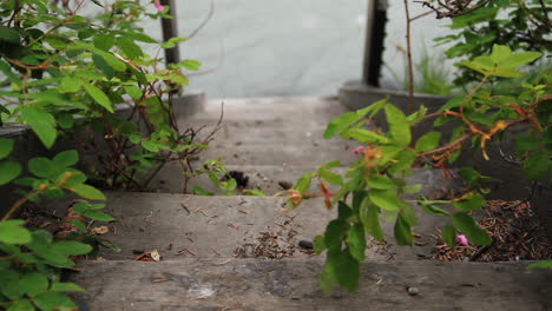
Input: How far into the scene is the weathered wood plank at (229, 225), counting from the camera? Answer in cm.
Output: 114.8 centimeters
